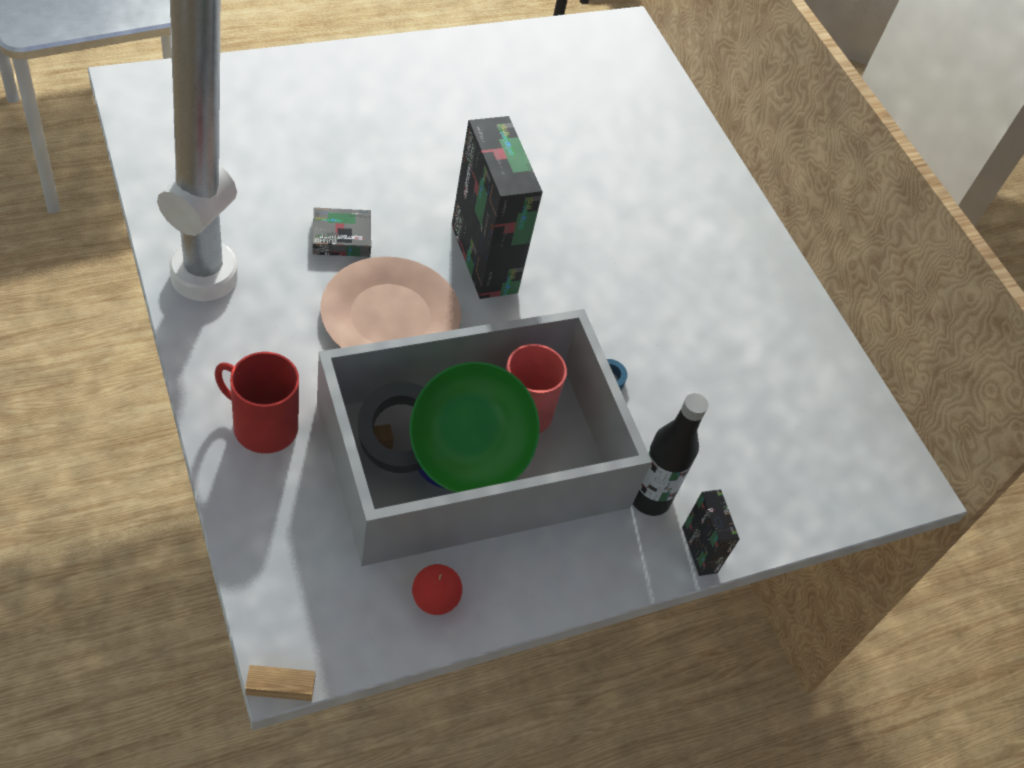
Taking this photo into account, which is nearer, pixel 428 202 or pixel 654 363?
pixel 654 363

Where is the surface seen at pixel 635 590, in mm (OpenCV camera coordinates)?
(163, 272, 1556)

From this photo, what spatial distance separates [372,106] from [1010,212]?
1942mm

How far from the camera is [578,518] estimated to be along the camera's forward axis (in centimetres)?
160.4

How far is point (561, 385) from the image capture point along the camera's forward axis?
160.2 centimetres

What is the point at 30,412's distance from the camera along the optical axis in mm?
2352

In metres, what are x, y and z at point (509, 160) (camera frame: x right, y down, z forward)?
(-0.004, -0.317, 1.672)

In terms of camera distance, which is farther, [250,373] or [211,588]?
[211,588]

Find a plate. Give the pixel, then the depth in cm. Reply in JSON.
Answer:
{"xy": [387, 302], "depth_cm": 177.0}

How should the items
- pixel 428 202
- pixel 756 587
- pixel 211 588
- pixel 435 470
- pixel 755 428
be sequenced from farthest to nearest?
pixel 756 587, pixel 211 588, pixel 428 202, pixel 755 428, pixel 435 470

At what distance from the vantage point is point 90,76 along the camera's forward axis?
1.96 m

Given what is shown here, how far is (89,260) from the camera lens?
2.60 metres

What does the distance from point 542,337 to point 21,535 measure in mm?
1146

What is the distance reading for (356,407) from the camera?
1653 millimetres

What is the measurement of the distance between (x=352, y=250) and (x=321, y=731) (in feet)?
2.82

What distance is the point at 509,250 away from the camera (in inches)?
68.14

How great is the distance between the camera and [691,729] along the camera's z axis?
217.7cm

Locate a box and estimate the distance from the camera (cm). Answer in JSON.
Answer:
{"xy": [341, 232], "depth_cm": 180.9}

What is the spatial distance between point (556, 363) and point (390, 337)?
0.857 ft
